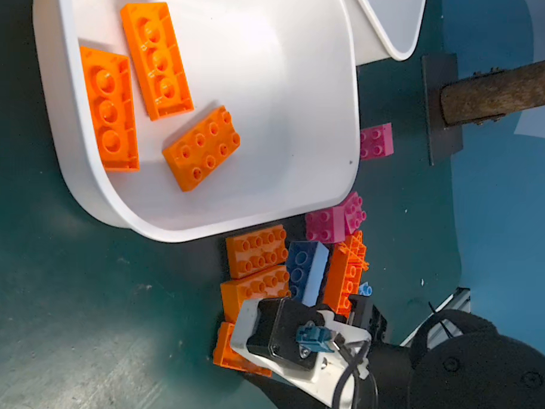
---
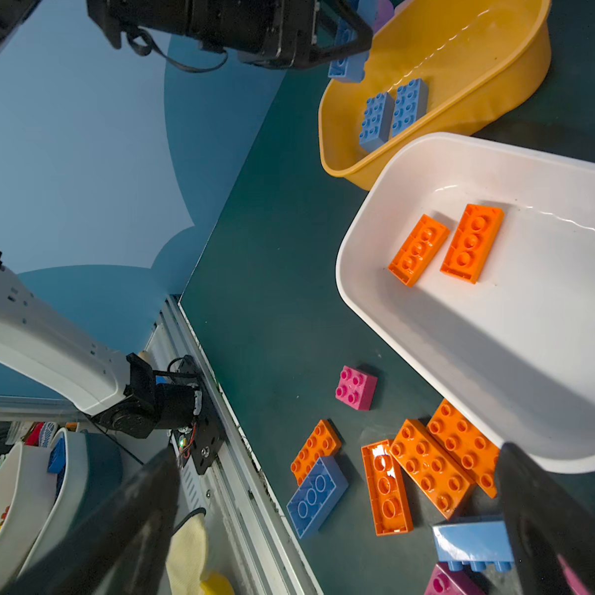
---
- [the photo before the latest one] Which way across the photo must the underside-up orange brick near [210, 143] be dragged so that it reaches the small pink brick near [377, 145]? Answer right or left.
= right
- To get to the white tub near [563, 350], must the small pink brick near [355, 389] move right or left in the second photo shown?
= right
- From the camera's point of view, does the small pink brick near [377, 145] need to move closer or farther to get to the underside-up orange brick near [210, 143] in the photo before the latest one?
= closer
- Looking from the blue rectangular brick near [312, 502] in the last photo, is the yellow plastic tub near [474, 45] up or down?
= up
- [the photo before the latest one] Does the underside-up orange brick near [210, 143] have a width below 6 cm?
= Yes.
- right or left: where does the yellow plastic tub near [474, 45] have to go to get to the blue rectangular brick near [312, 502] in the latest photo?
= left
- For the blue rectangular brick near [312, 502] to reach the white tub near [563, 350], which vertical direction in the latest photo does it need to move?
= up
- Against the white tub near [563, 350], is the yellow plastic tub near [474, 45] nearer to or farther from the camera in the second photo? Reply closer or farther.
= farther
